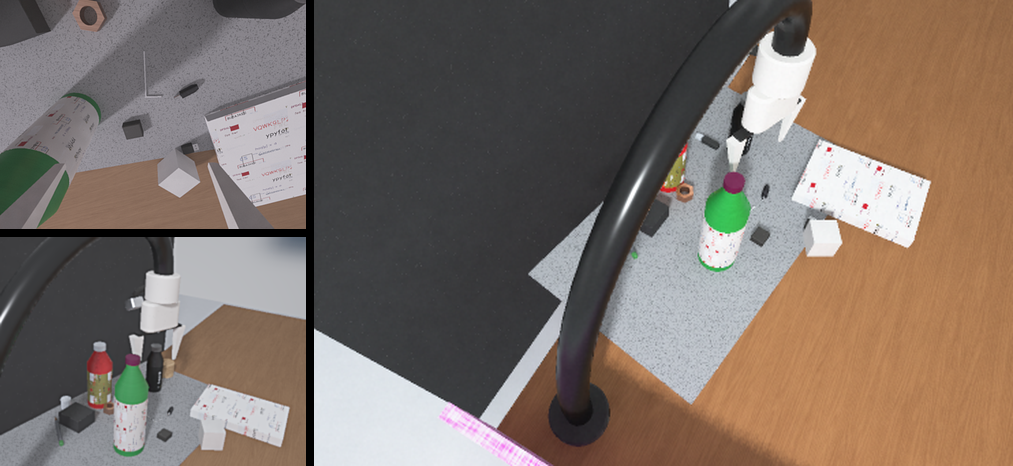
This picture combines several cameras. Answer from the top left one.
the bottle @ 49,148 depth - 17.3 centimeters
the cube @ 177,173 depth from viewpoint - 29.5 centimeters
depth of the box @ 20,21 - 20.6 centimeters
farther from viewpoint the surface at 149,98 vs the nut @ 81,17 - the surface at 149,98
camera range to the hex key @ 145,78 - 27.0 centimeters
sensor-to-surface at 301,109 distance - 27.5 centimeters
